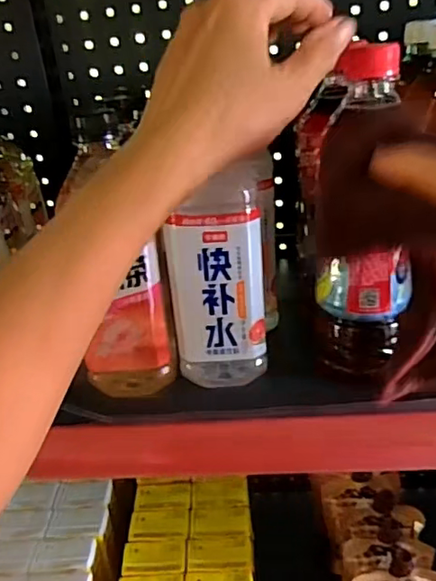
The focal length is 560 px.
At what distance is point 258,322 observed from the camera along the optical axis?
1.303ft

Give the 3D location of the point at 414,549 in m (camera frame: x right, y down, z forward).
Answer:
(0.191, 0.252, 0.550)

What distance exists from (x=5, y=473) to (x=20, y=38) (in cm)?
47.6

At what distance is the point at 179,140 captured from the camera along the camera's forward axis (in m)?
0.254

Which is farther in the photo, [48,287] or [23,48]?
[23,48]

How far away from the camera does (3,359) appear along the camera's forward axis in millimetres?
222

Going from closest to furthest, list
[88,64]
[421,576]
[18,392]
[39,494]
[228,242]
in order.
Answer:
[18,392] < [228,242] < [421,576] < [88,64] < [39,494]

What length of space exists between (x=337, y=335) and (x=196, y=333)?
0.101 m

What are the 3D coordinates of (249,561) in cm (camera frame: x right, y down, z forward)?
(3.2, 27.6, 56.3)

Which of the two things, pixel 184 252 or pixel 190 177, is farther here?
pixel 184 252

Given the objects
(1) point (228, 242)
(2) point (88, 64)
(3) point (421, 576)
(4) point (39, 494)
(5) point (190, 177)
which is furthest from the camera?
(4) point (39, 494)

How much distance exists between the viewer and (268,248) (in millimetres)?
448

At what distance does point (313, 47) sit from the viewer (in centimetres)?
29.7

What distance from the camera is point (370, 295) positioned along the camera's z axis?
0.374m

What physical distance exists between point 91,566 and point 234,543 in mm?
153

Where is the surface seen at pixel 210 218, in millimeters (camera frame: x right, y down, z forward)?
(-5, -46, 361)

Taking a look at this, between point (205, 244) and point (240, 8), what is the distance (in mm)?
141

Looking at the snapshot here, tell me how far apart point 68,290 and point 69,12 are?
1.372 feet

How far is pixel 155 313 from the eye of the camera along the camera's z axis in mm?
394

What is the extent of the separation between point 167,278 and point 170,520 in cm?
35.4

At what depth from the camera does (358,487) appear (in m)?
0.607

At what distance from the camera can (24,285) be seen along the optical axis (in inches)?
9.19

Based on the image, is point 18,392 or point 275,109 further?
point 275,109
